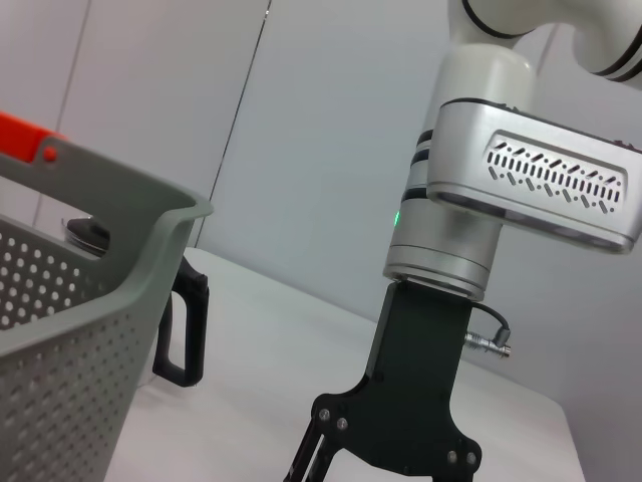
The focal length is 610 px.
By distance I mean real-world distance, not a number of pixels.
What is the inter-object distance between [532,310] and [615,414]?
0.176 meters

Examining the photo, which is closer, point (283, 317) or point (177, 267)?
point (177, 267)

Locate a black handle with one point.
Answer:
(181, 331)

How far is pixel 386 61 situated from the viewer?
87.8 cm

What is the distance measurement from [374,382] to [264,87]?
0.700 m

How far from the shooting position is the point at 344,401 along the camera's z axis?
1.038 feet

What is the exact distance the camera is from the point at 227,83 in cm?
89.8

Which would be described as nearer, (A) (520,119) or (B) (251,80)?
(A) (520,119)

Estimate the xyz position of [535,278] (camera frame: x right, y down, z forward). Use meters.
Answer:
(0.307, 0.047, 0.854)

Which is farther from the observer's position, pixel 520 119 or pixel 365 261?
pixel 365 261

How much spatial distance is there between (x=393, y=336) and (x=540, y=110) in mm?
616

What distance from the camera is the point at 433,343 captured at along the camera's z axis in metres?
0.322

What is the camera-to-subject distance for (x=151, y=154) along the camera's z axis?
76.9 cm

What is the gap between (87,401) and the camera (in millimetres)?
285

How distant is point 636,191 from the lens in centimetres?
28.2

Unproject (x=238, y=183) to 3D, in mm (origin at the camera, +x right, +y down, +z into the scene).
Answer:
(-121, -98, 965)

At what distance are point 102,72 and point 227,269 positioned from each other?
369 mm

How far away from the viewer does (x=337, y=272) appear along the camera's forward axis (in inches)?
36.77
